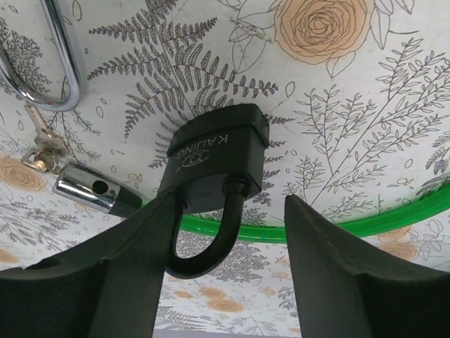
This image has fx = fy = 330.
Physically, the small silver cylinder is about 4 cm in length.
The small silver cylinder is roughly 2 cm across.
